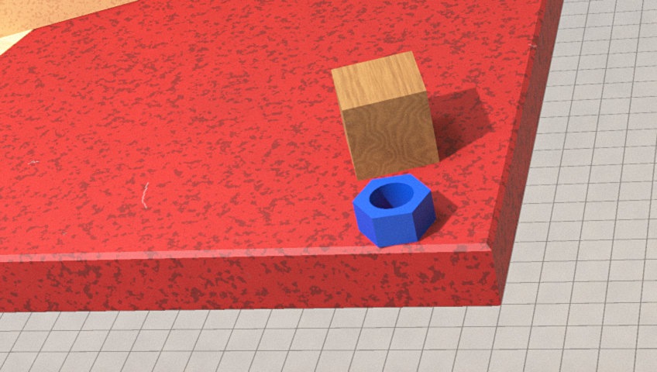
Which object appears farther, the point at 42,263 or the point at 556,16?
the point at 556,16

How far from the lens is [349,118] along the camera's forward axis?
2.064ft

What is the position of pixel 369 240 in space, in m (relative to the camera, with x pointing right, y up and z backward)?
(0.015, -0.020, -0.610)

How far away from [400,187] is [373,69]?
5.8cm

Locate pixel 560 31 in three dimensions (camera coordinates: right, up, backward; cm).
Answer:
(32.3, 21.5, -227.8)

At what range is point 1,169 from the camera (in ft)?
2.32

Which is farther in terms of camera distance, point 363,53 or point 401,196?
point 363,53

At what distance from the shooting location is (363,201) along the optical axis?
0.61 meters

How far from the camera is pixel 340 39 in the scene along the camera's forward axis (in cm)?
74.5

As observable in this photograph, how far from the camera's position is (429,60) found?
0.71 meters

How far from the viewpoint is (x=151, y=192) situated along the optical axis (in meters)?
0.67

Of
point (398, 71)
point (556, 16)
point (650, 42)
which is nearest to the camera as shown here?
point (398, 71)

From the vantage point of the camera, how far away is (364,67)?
65.1 centimetres

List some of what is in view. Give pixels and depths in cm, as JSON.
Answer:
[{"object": "block", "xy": [385, 115], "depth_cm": 63.1}]

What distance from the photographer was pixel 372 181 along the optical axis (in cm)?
61.8

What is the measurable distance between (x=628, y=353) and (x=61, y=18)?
1.02 meters

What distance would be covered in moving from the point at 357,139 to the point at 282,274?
6.0 centimetres

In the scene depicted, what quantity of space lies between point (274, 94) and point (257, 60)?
0.113 ft
